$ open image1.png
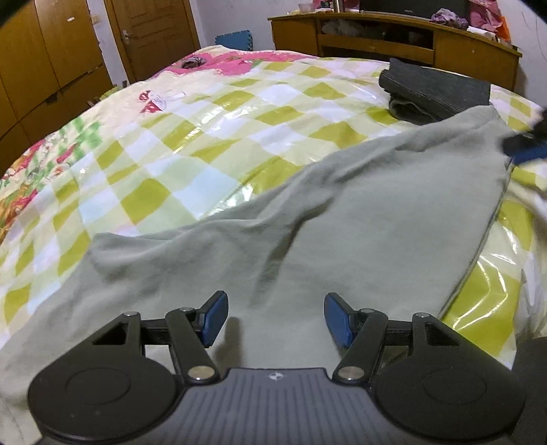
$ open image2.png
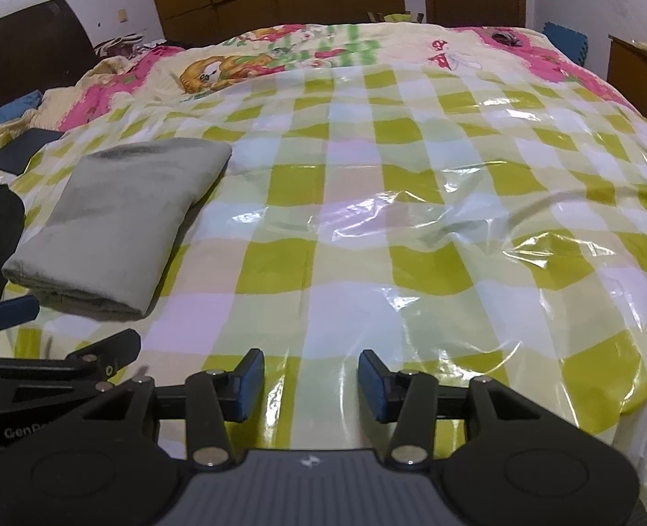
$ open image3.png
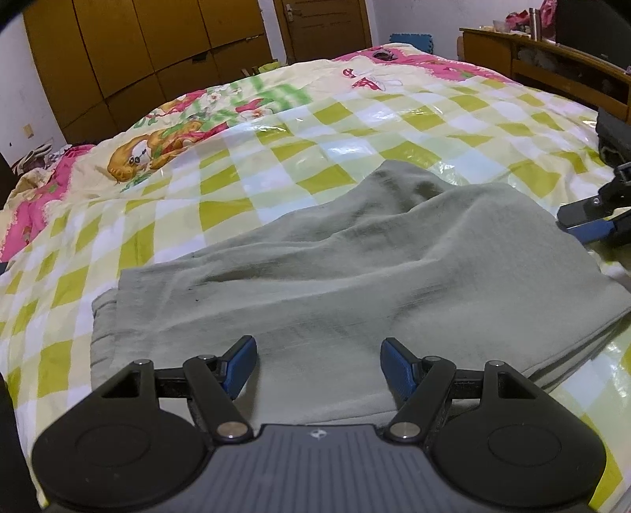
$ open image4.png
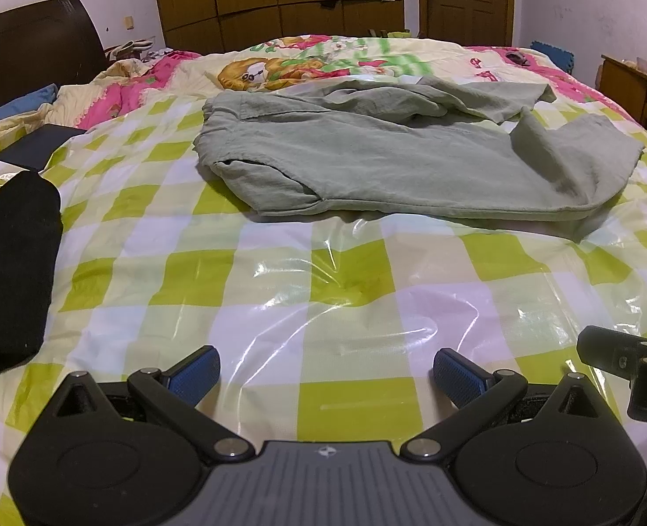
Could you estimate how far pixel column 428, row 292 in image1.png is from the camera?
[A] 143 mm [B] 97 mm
A
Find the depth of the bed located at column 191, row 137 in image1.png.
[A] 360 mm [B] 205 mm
A
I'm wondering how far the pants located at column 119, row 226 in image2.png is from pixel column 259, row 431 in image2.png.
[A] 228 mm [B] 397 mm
A
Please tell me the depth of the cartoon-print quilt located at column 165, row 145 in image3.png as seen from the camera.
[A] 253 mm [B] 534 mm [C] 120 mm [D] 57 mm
B
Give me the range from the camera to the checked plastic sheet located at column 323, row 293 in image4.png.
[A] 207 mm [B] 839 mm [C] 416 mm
A
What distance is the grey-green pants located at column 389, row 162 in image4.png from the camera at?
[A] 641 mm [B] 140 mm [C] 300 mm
C
